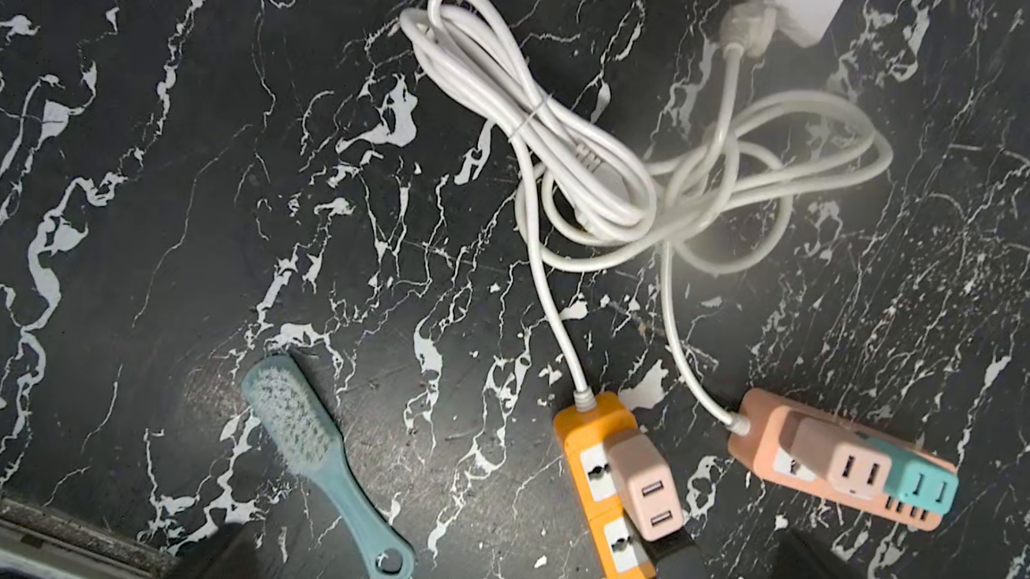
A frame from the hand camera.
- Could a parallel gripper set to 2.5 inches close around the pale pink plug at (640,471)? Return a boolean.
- true
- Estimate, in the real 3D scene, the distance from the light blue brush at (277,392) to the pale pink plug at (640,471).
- 8.5 inches
